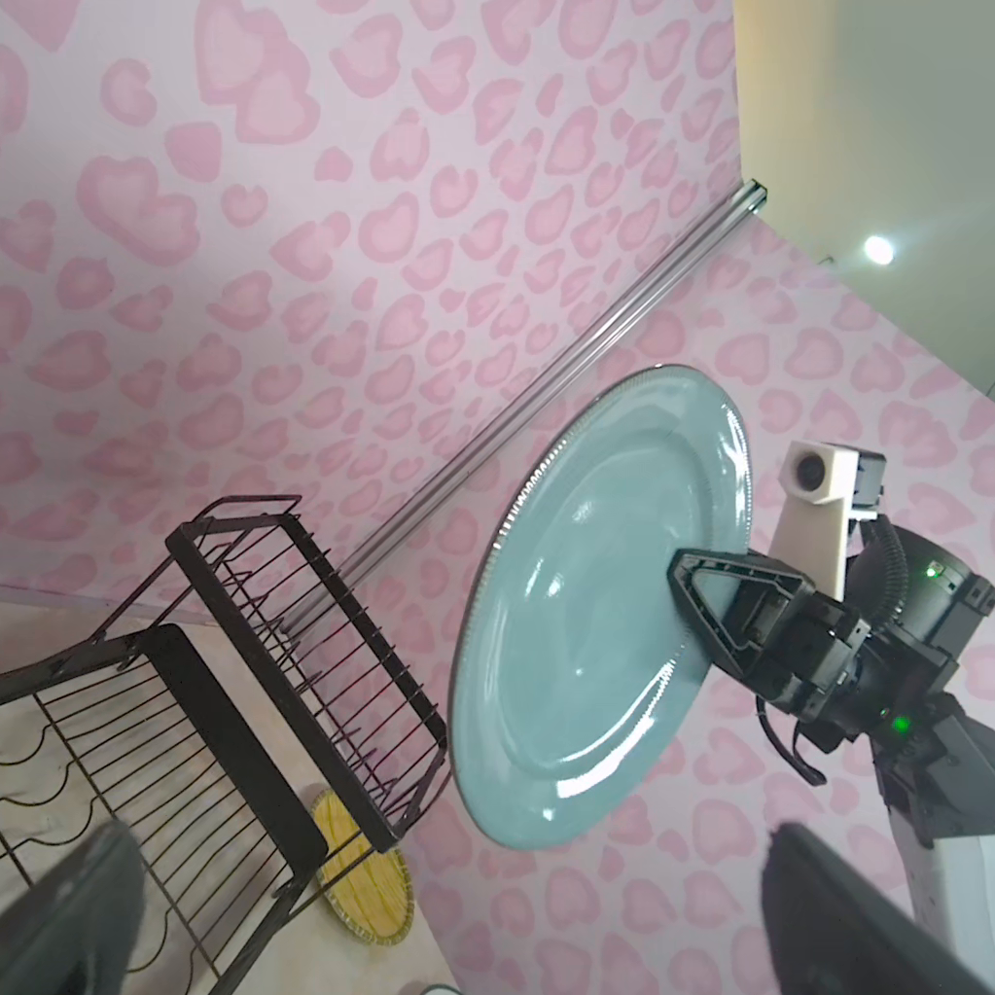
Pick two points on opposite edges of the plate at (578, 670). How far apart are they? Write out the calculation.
Real span ≈ 21.0 cm
Edge pixels: (520, 848), (675, 366)
Span in the image = √((675 - 520)² + (848 - 366)²) = 506 px
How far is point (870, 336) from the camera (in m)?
0.85
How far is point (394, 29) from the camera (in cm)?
52.7
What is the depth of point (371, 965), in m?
0.71
